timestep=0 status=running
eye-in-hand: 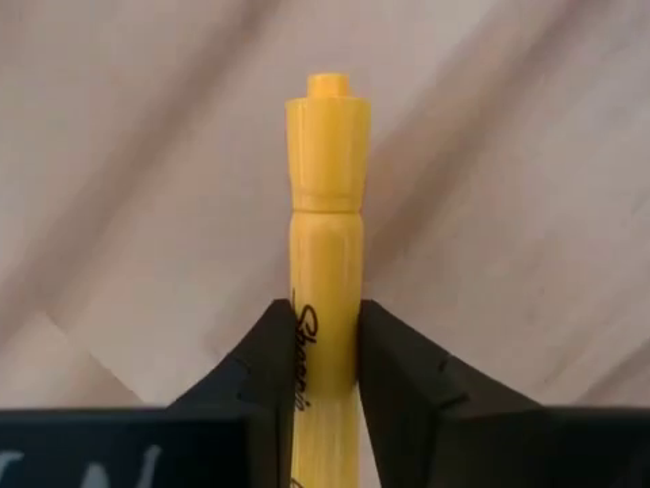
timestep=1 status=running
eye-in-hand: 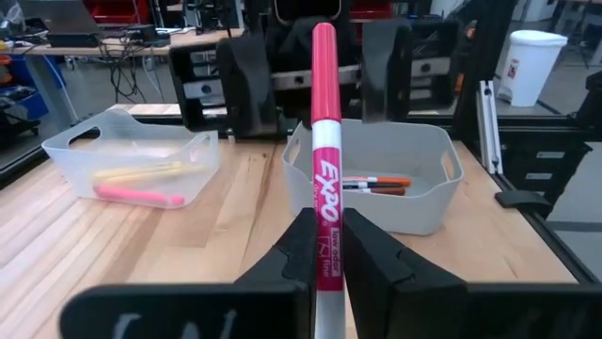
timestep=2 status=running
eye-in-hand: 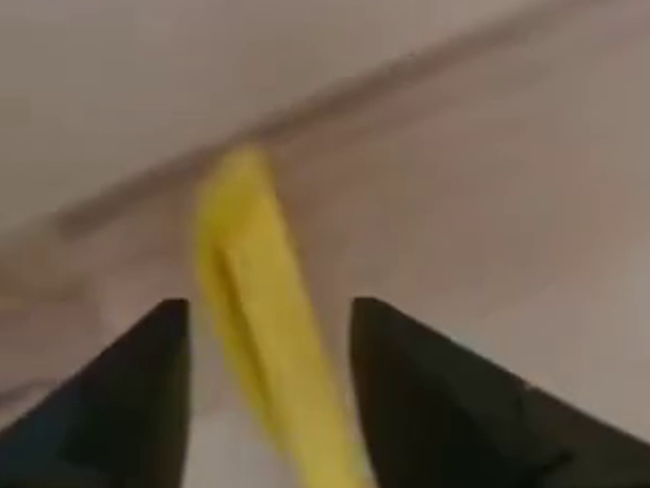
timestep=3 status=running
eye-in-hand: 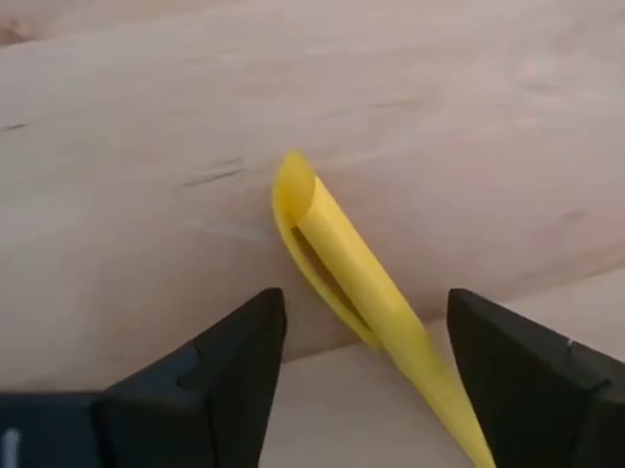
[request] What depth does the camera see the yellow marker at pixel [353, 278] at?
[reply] 4 in.
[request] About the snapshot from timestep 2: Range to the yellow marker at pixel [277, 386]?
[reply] 5 in.
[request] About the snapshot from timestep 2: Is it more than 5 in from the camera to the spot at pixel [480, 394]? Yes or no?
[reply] No.
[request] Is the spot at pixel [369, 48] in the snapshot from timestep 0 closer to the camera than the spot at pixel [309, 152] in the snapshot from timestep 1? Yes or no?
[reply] Yes.
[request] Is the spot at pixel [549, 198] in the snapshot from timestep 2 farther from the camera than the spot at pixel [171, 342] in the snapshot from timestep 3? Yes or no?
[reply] Yes.
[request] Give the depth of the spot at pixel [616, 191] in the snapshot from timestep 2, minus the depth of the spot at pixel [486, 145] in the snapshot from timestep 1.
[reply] -13 in.
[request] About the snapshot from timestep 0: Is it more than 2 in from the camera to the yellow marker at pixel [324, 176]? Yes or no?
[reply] Yes.
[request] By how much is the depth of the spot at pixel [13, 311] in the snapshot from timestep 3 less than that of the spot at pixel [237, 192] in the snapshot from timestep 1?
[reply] 13 in.
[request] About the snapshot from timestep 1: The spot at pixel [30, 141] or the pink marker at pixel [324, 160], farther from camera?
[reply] The spot at pixel [30, 141].
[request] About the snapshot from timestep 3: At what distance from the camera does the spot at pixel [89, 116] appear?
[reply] 4 in.
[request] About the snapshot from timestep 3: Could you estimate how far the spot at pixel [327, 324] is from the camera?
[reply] 4 in.
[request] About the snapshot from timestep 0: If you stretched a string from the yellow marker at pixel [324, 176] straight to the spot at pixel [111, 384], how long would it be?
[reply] 4 in.
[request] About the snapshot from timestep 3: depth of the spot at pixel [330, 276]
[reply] 4 in.
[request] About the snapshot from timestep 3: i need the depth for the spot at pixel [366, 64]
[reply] 4 in.
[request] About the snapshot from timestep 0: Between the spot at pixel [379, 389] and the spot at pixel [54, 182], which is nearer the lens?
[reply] The spot at pixel [379, 389].
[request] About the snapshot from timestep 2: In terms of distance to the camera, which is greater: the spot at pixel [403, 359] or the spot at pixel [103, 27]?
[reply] The spot at pixel [103, 27].
